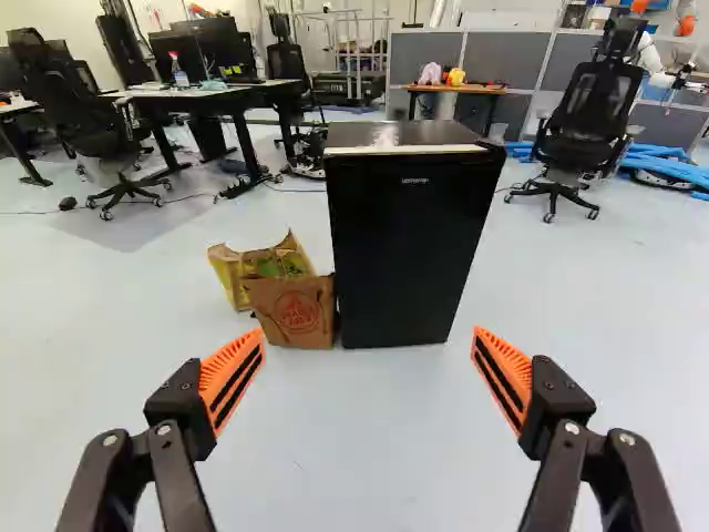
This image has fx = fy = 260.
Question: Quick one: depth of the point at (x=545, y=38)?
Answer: 2.46 m

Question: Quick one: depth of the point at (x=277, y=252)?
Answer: 1.20 m

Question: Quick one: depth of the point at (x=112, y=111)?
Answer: 1.75 m

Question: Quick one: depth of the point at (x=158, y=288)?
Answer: 1.40 m

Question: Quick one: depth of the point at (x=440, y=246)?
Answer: 0.80 m

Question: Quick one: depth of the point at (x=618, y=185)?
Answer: 2.43 m

